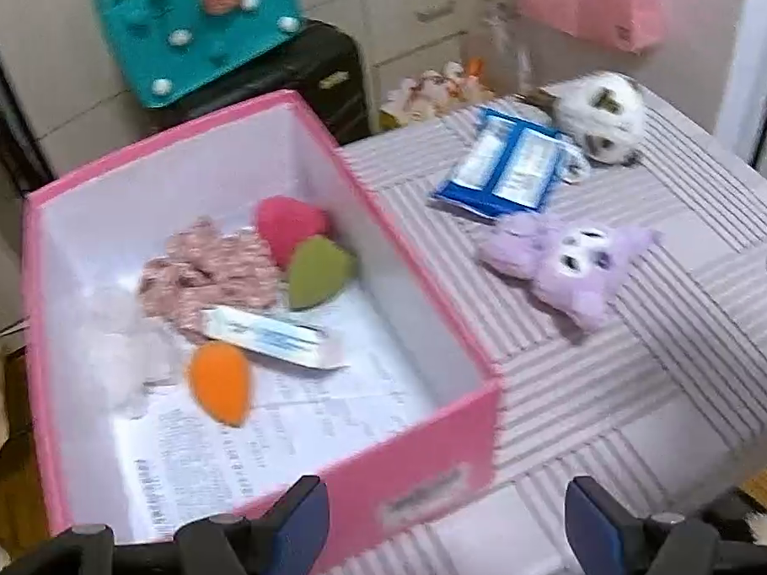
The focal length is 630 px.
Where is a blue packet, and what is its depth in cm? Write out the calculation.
Location: (517, 162)
Opposite edges: (471, 149), (548, 196)
Size in pixels = √((548 − 471)² + (196 − 149)²) = 90 px
True size ≈ 7.2 cm
Depth = focal length × true size / size in pixels = 630 × 7.2 / 90 = 50.4 cm
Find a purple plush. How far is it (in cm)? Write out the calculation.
Location: (577, 265)
Opposite edges: (513, 214), (621, 282)
Size in pixels = √((621 − 513)² + (282 − 214)²) = 128 px
True size ≈ 8.6 cm
Depth = focal length × true size / size in pixels = 630 × 8.6 / 128 = 42.3 cm
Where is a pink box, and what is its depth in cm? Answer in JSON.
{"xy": [90, 231], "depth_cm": 39.4}
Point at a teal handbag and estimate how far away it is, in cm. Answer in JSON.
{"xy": [198, 10], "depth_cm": 76.1}
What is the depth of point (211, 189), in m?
0.423
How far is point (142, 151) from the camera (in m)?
0.378
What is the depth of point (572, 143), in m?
0.495
